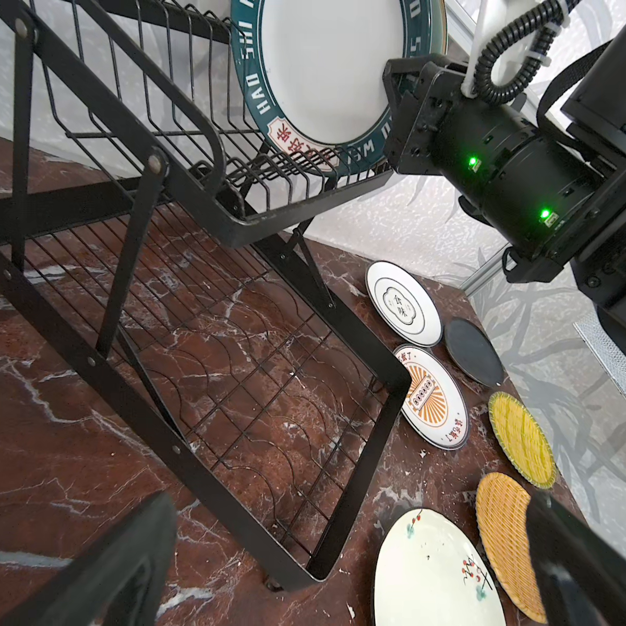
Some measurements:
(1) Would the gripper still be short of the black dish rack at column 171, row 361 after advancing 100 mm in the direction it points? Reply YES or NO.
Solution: YES
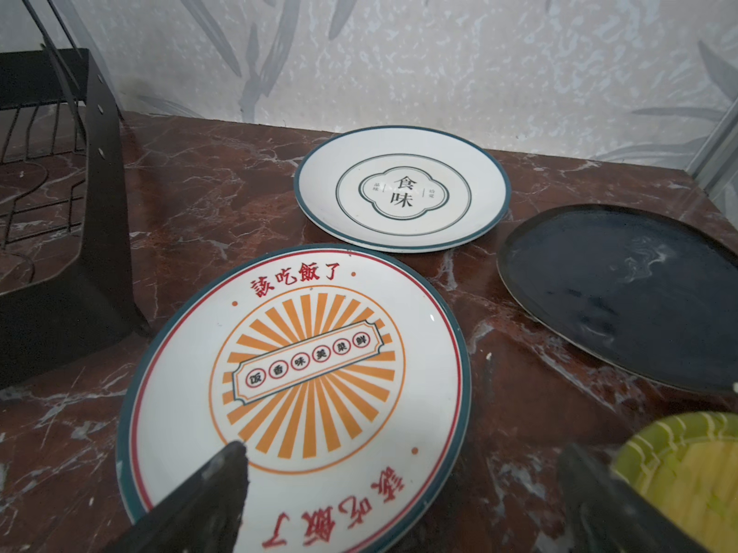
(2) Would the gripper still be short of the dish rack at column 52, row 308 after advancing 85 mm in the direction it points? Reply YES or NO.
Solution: NO
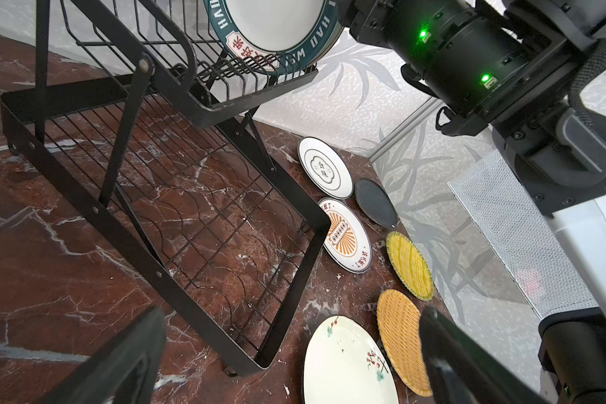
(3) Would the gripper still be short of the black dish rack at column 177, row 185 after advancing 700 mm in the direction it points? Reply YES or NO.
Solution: NO
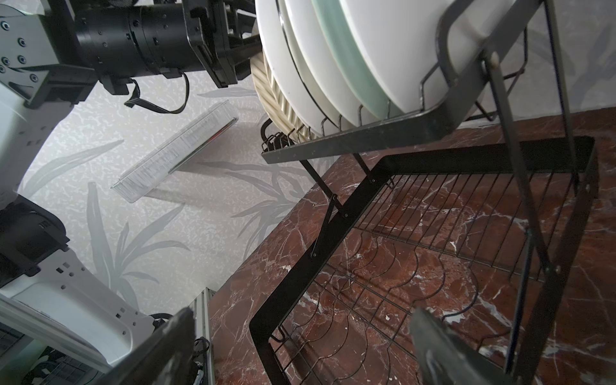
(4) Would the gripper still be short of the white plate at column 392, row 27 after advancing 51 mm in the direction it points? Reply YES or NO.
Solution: YES
